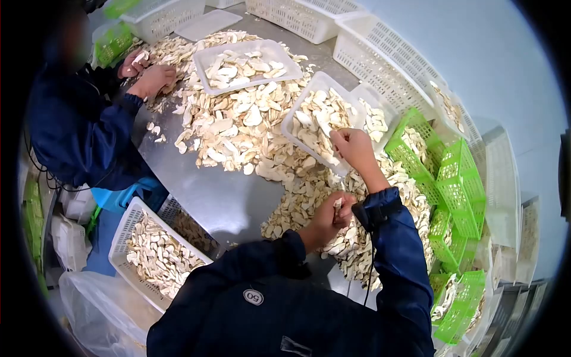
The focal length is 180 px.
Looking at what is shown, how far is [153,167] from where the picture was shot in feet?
1.25

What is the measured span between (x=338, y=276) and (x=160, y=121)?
2.193 ft

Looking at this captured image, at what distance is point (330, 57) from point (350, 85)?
0.580 feet

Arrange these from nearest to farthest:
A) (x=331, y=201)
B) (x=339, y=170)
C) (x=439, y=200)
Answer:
(x=331, y=201) < (x=339, y=170) < (x=439, y=200)

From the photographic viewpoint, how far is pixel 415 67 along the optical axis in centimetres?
65.9

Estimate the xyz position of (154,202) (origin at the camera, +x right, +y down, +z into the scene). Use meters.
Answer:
(-0.871, 0.160, 0.866)

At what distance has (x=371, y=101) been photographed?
604mm

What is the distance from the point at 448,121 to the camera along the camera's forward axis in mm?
444

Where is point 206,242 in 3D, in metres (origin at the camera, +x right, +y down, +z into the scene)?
(-0.527, 0.392, 0.940)

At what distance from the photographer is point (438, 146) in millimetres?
565

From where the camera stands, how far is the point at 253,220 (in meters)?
0.41

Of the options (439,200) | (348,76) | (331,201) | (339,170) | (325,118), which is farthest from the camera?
(348,76)

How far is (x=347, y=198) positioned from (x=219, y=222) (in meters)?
0.30

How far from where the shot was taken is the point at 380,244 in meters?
0.30

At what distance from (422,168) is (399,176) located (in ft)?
0.27

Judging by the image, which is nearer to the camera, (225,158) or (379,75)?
(225,158)

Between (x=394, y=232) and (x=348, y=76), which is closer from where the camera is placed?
(x=394, y=232)

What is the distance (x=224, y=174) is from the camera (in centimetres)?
42.2

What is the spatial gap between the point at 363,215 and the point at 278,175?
22.2 cm

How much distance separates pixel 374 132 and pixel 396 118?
176mm

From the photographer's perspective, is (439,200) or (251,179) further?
(439,200)

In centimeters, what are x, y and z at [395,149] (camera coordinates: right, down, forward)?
(34.6, -9.4, 55.7)

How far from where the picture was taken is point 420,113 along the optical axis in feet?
1.75
